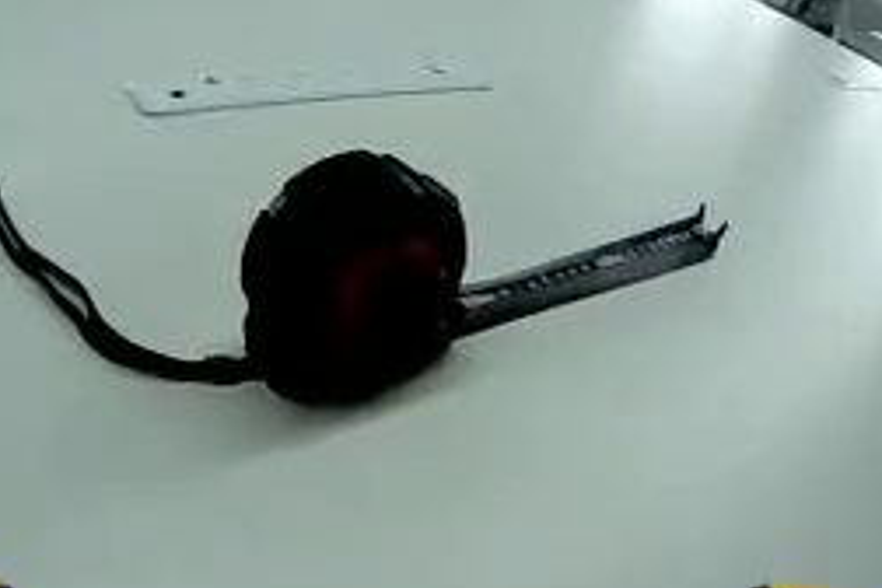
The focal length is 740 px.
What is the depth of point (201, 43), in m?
0.553
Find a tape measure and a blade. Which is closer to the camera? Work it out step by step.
Tape measure: pixel (355, 257), depth ≈ 24.7 cm
Blade: pixel (673, 246), depth ≈ 42.2 cm
Compare the depths: 24.7 < 42.2
Answer: tape measure
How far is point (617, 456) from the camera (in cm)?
28.3
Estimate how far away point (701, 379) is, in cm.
33.8
